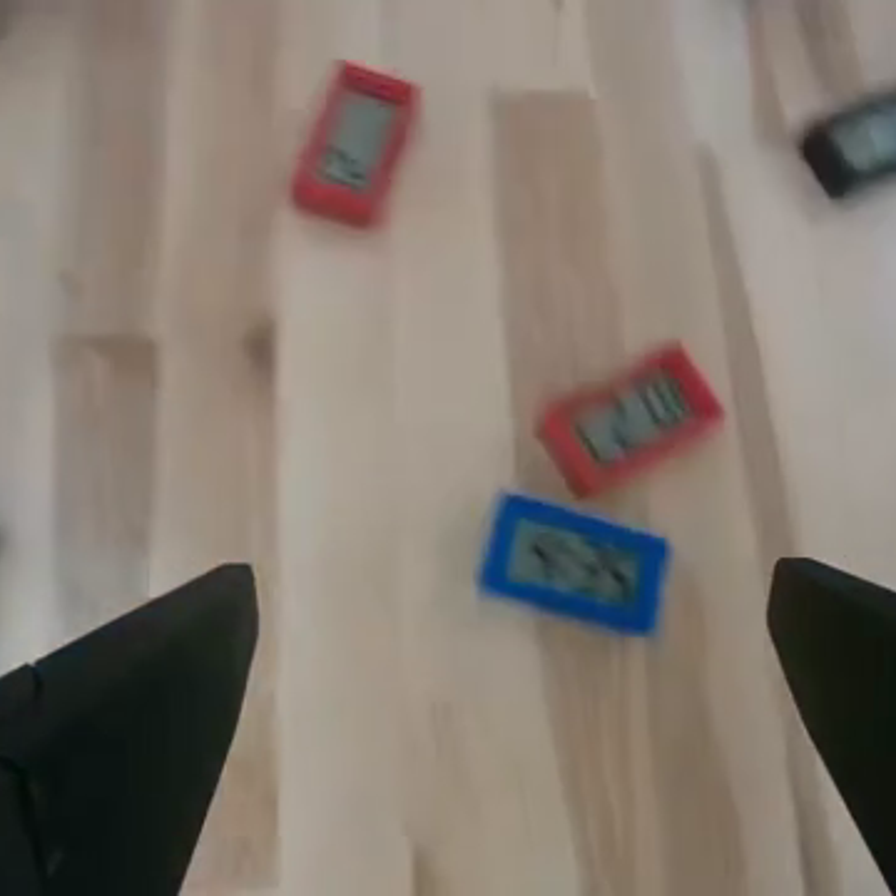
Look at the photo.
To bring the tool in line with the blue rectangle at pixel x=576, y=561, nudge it right.
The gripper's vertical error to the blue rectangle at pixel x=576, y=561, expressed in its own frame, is 8 cm down.
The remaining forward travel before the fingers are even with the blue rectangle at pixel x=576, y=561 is 16 cm.
